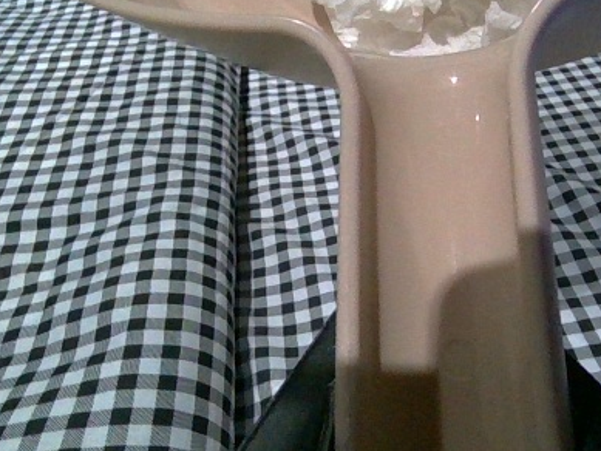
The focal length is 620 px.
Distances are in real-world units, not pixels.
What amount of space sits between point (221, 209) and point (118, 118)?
150 millimetres

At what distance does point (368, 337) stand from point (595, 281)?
42.2 cm

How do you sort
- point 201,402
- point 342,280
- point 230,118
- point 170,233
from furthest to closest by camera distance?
point 230,118, point 170,233, point 201,402, point 342,280

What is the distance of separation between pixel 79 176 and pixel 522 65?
473 mm

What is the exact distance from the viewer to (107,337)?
0.38m

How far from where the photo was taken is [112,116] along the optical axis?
1.859ft

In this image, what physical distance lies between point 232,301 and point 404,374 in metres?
0.36

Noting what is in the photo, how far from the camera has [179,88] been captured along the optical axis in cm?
59.4

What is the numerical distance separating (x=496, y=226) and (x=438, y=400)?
25mm

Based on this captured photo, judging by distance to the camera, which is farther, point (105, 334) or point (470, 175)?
point (105, 334)

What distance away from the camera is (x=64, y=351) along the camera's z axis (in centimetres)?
38.6

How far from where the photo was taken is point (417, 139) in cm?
9.7

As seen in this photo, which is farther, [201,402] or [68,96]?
[68,96]

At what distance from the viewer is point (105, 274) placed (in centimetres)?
42.4

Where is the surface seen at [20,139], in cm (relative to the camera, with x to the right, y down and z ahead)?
(-23.7, -7.4, 55.3)

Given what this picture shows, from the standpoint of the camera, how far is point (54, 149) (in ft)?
1.77

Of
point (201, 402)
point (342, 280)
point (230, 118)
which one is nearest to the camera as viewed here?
point (342, 280)

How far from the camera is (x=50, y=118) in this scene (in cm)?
57.3

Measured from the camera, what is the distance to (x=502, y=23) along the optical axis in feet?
0.43

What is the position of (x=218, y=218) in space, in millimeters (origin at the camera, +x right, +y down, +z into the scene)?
(-61, -6, 477)

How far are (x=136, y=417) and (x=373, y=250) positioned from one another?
282mm

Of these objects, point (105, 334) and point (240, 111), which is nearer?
point (105, 334)

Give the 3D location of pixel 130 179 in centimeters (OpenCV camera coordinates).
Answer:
(-13.1, -3.6, 49.9)
